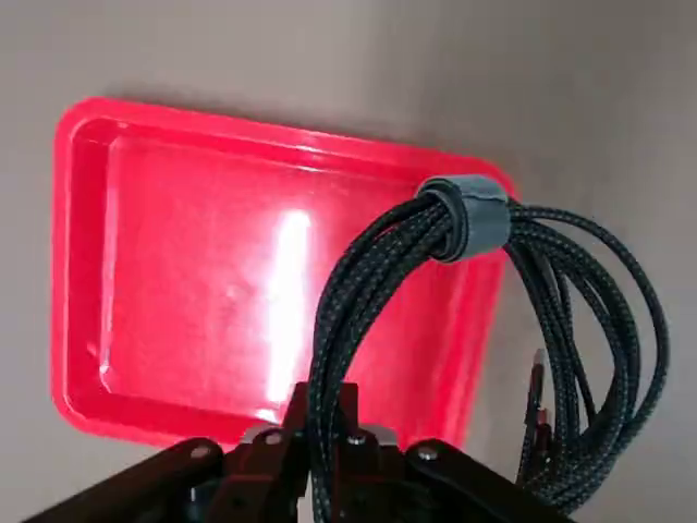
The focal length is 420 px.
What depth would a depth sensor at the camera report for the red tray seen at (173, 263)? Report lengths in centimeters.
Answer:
33.9
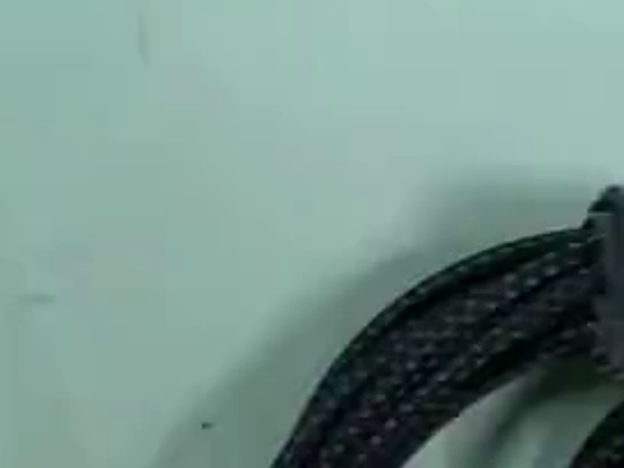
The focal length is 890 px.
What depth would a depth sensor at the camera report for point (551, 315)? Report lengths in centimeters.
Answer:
13.5
